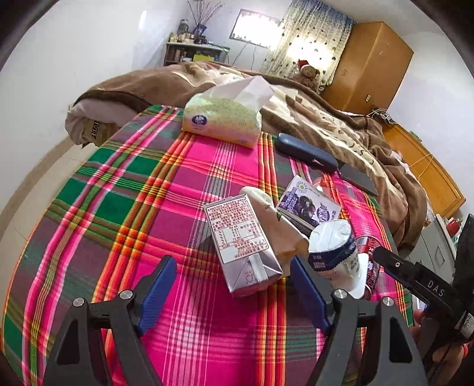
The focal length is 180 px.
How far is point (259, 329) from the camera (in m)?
0.132
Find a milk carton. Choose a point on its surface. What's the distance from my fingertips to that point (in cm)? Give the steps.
Where the fingertips would meet: pixel (234, 256), depth ≈ 13.1 cm
Milk carton: pixel (240, 243), depth ≈ 12.2 cm
Forward = object depth − fingertip depth = 12.2 − 13.1 = -0.9 cm
Right of the fingertips ≈ 0.4 cm
Down from the fingertips ≈ -1.2 cm
Straight-line distance = √(forward² + right² + down²) = √((-0.9)² + 0.4² + (-1.2)²) = 1.6 cm
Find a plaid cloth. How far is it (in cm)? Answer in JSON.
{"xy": [124, 207], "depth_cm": 16.7}
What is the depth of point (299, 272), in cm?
9.8
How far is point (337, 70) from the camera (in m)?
1.576
